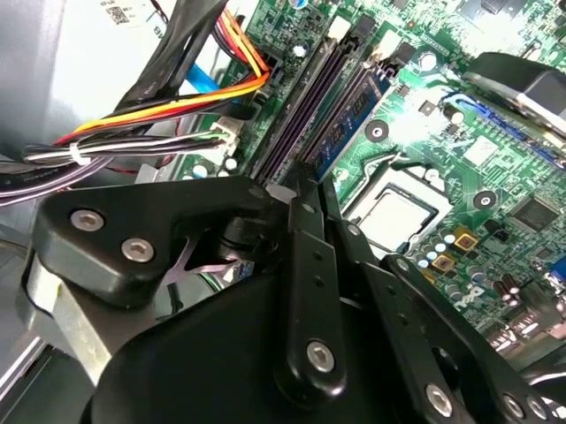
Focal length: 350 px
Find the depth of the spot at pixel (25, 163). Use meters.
Approx. 0.139 m
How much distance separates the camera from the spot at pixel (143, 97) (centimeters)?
Approx. 12.9 cm
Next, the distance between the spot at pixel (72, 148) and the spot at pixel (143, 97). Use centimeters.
Approx. 3.5 cm
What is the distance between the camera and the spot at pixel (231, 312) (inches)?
Approx. 3.0 in
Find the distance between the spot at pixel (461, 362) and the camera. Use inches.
Approx. 3.7 in
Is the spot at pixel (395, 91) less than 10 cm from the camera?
No
